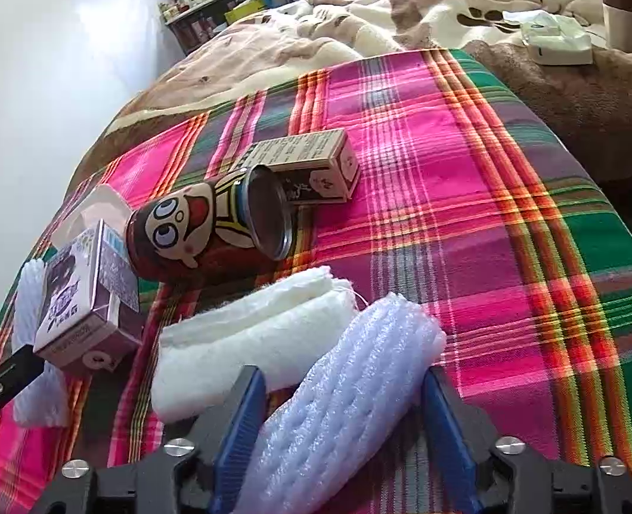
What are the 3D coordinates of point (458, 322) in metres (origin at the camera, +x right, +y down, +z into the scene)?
(0.055, 0.024, 0.132)

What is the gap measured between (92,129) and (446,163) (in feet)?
5.49

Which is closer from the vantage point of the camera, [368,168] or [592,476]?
[592,476]

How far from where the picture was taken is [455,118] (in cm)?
22.3

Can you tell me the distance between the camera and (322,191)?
0.651 ft

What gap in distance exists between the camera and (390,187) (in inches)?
7.83

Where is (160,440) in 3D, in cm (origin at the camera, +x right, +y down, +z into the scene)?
(-7.4, 8.3, 14.4)

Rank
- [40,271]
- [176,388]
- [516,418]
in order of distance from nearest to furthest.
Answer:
[516,418] → [176,388] → [40,271]

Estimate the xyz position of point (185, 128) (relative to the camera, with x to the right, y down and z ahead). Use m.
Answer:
(-0.154, -0.151, 0.394)

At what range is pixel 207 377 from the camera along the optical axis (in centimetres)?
13.8

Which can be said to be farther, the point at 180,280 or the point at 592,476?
the point at 180,280

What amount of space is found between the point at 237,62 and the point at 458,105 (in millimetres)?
671

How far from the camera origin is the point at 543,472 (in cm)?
5.7

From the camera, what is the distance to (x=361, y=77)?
1.060ft

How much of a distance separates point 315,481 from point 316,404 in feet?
0.08

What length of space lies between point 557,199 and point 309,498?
0.17 m

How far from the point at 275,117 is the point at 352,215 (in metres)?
0.17

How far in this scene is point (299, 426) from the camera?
3.95 inches

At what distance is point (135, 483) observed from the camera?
2.54 inches

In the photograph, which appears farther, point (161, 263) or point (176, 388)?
point (161, 263)

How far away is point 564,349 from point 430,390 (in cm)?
5.6

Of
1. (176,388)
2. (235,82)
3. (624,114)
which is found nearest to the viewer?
(176,388)

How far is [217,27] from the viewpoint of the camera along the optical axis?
6.530 ft
